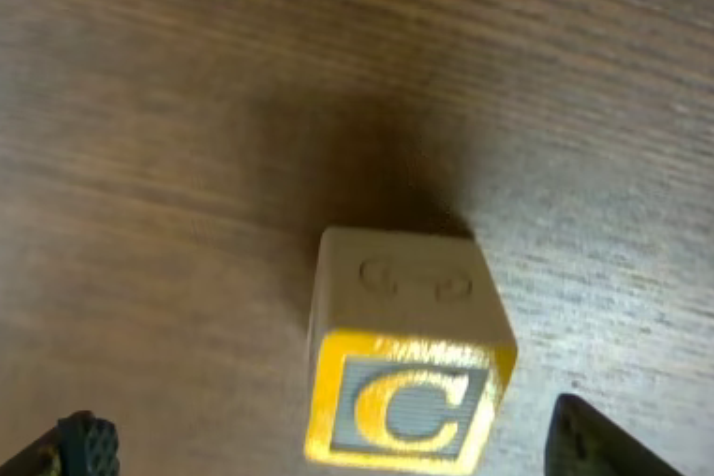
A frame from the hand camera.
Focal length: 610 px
Query: camera to the block near (411, 336) distance pls
Result: 9.2 cm
Query: Planning a pinch grasp on the block near (411, 336): how wide is it?
Result: 3.2 cm
